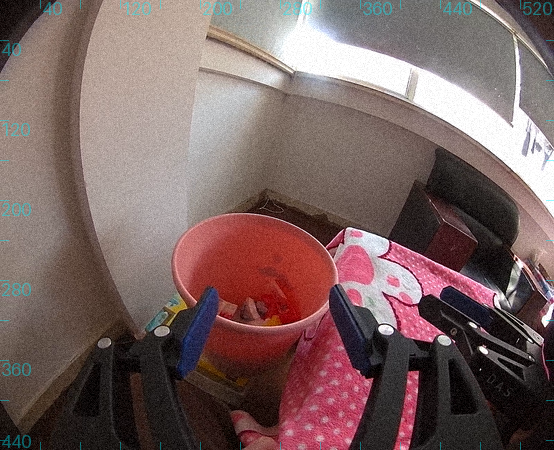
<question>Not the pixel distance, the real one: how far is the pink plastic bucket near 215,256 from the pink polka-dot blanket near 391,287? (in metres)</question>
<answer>Around 0.316 m</answer>
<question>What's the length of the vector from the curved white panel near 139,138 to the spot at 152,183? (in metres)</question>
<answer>Around 0.114 m</answer>
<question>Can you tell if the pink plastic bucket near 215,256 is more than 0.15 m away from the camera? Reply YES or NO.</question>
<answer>YES</answer>
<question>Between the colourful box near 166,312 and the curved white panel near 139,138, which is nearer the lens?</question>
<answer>The curved white panel</answer>
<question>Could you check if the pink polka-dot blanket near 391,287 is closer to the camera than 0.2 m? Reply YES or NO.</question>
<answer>NO</answer>
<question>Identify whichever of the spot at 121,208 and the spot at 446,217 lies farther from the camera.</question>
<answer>The spot at 446,217</answer>
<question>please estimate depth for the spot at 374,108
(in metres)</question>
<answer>Around 1.006 m</answer>
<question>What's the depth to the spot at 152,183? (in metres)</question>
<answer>Around 0.409 m</answer>
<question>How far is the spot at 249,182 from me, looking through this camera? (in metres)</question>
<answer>Around 1.336 m</answer>
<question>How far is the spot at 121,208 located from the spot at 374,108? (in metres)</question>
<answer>Around 1.317 m</answer>
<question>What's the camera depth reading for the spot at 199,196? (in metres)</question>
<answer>Around 0.944 m</answer>
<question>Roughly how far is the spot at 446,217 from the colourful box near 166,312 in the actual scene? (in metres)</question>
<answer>Around 0.917 m</answer>
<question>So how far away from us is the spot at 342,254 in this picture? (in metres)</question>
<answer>Around 0.396 m</answer>
